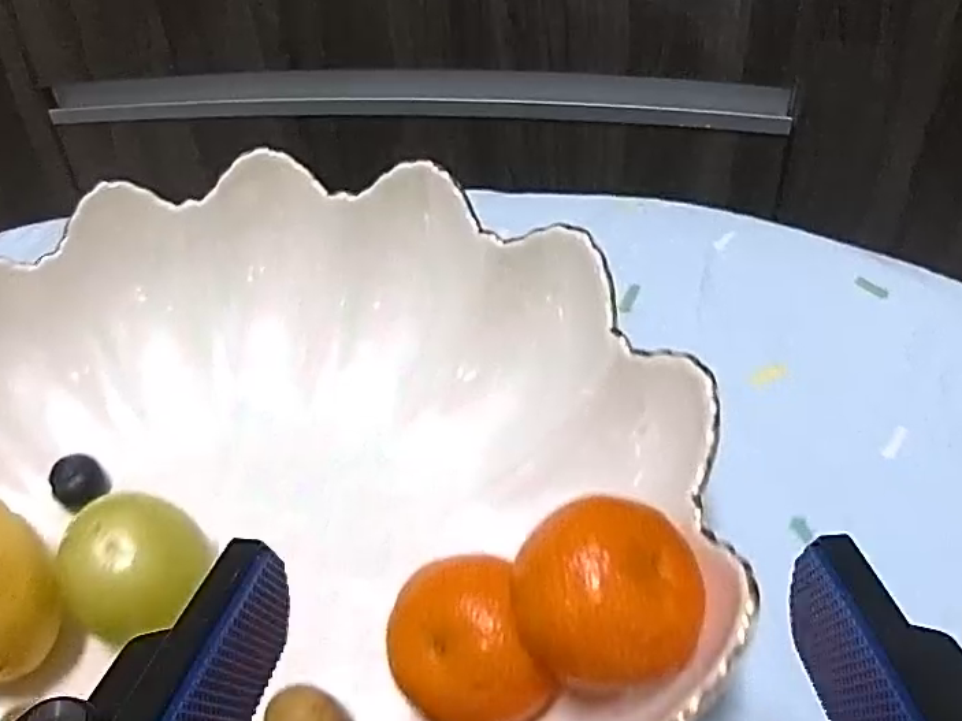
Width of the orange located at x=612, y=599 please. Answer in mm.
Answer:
Around 42 mm, I'd say.
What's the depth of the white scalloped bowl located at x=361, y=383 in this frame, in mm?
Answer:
Its depth is about 284 mm.
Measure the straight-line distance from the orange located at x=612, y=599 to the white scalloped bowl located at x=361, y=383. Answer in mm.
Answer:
The distance is about 138 mm.
